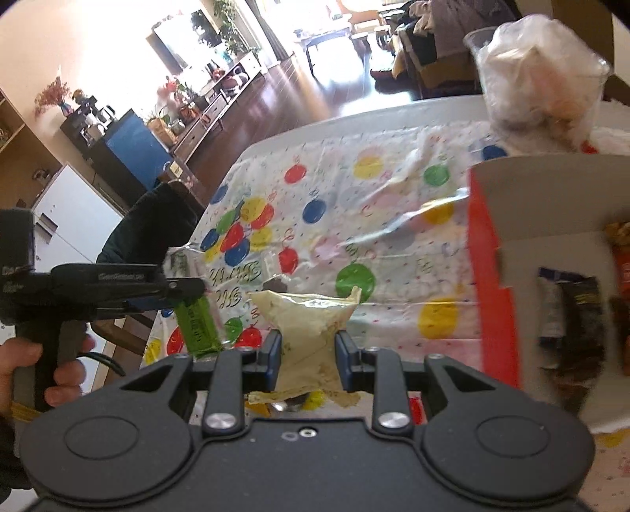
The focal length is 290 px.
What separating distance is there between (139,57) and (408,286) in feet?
11.180

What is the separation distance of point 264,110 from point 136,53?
1629mm

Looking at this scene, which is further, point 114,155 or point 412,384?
point 114,155

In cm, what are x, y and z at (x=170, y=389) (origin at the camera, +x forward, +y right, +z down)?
(6.6, -3.6, 3.1)

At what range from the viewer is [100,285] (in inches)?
6.14

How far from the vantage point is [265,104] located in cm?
293.6

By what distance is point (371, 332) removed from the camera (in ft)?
0.934

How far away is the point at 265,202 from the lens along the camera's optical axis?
0.475m

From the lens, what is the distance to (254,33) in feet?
10.932

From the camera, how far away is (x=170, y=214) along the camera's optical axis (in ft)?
2.275

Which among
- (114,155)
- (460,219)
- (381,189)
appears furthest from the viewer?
(114,155)

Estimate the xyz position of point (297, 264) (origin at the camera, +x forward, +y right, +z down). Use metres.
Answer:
(0.374, -0.014, -0.005)

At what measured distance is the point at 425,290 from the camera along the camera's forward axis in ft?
0.933

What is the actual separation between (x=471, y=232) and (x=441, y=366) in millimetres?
219

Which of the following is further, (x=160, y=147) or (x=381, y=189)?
(x=160, y=147)

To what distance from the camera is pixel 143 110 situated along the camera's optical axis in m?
2.245

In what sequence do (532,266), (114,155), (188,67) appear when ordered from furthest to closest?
(188,67), (114,155), (532,266)

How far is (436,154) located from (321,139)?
23.1 cm

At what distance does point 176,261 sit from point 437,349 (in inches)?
10.30

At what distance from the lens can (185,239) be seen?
0.730 meters

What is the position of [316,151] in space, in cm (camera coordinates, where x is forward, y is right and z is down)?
(50.2, 1.4, -21.1)

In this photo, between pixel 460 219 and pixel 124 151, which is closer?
pixel 460 219

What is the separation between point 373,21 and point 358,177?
4.283m
